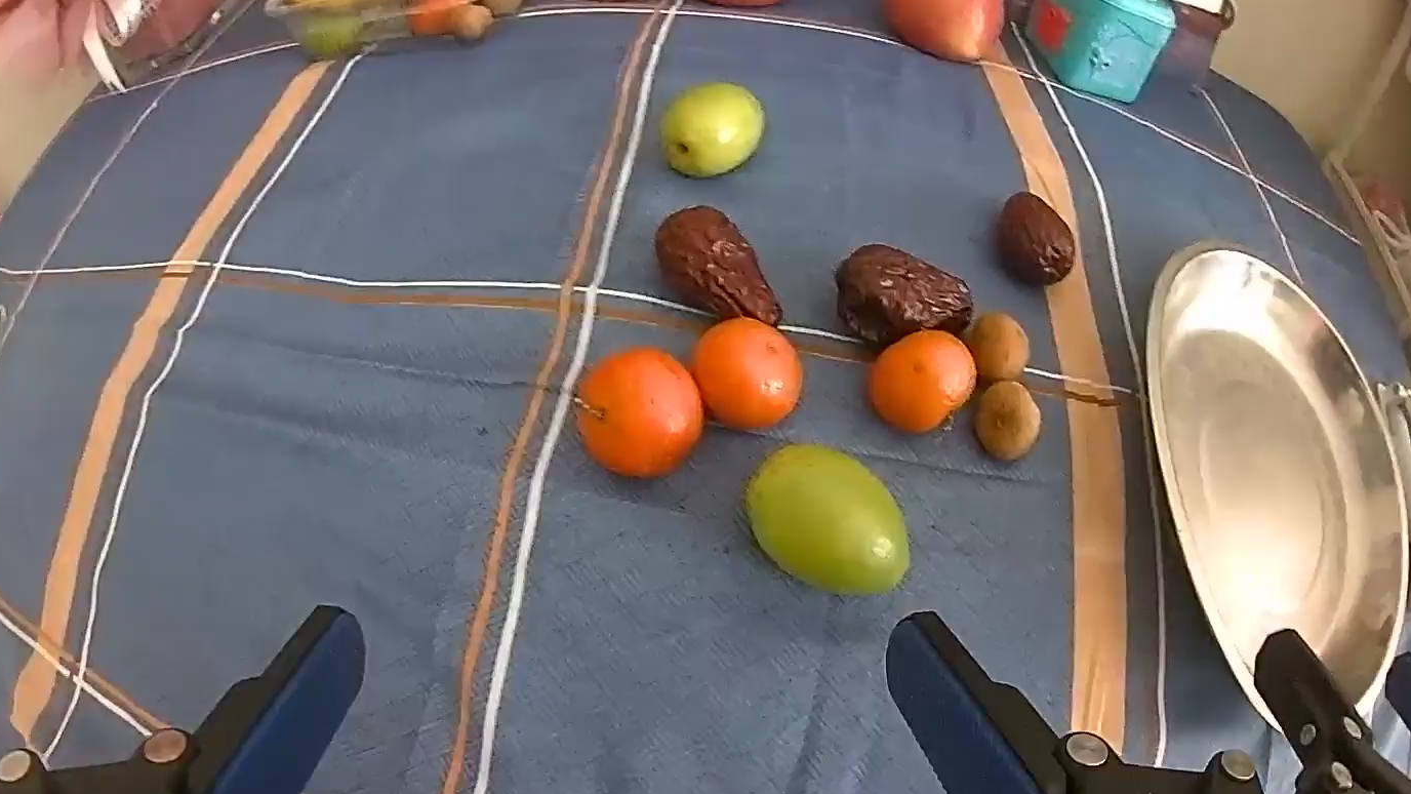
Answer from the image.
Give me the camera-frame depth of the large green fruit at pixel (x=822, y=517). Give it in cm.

16.4 centimeters or so.

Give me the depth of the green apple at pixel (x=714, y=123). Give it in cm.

23.5 centimeters or so.

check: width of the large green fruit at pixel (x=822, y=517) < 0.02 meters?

Nope

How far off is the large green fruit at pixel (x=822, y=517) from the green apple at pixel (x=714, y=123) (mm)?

166 millimeters or so.

